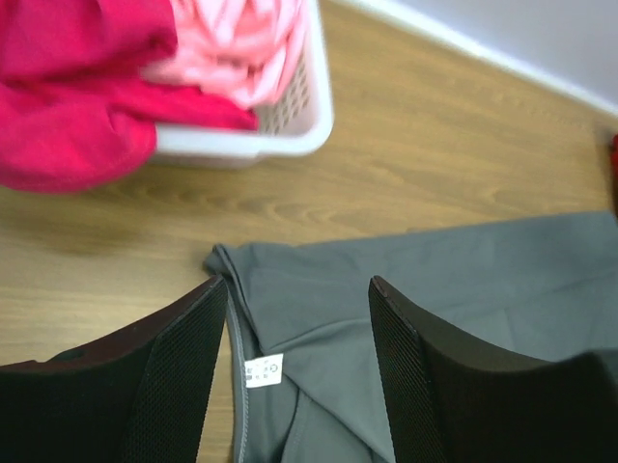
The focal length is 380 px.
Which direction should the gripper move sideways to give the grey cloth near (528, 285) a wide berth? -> left
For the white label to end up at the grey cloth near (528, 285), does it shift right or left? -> right
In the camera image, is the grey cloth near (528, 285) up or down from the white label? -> up
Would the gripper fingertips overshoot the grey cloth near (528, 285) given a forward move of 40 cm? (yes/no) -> Yes
